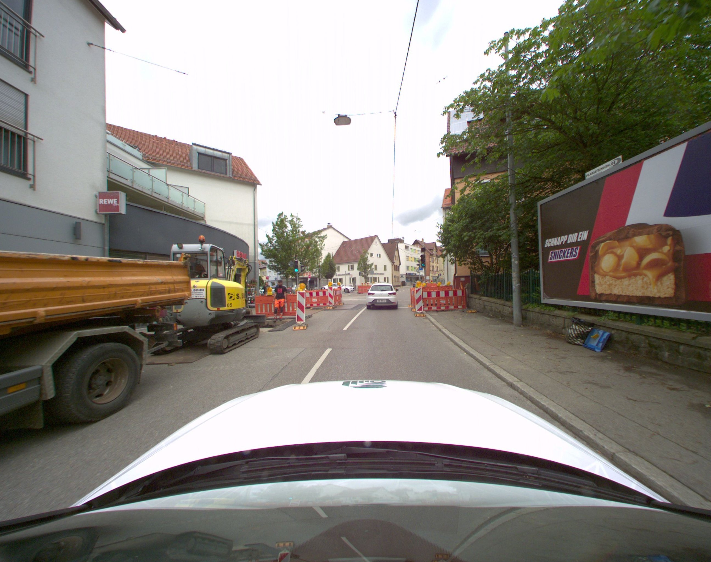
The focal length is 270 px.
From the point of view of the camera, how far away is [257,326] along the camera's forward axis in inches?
310

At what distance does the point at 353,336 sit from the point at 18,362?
583 cm

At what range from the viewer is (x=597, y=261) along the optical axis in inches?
219

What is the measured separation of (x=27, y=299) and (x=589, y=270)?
8700mm

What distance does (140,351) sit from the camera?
12.5 feet

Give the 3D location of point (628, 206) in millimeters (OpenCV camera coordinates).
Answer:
(4917, -1322, 4880)

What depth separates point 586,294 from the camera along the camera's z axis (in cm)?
590

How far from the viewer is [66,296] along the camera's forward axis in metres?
2.77

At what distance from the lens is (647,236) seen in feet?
15.0

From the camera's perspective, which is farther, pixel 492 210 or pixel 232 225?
pixel 232 225

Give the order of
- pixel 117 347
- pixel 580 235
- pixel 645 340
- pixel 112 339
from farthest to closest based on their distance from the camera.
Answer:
pixel 580 235
pixel 645 340
pixel 112 339
pixel 117 347

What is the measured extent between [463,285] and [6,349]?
14.8m

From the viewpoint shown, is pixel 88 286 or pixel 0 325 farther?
pixel 88 286

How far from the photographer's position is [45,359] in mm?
2644

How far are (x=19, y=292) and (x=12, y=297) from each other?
0.06 m

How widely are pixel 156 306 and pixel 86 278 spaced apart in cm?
127

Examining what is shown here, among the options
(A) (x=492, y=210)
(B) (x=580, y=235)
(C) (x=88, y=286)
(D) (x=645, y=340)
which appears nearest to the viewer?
(C) (x=88, y=286)

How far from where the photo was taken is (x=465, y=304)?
46.1ft

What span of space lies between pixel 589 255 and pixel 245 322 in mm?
8902

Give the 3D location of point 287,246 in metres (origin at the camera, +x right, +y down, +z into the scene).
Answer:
(-6.69, -3.05, 24.54)

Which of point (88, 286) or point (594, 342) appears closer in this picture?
point (88, 286)

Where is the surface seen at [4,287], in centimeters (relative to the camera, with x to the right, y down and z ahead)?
(-306, 7, 229)

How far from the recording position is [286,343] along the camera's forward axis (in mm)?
6757
